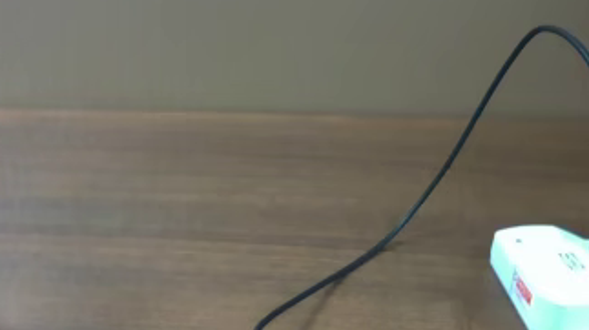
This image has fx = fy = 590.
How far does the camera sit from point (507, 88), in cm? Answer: Looks like 59.5 cm.
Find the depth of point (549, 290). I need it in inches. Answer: The camera is 11.5 in from point (549, 290).
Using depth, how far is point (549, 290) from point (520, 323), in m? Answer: Somewhere around 0.056 m.
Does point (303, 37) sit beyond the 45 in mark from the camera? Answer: No
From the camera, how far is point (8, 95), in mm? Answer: Looks like 655 mm.
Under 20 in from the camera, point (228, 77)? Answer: No
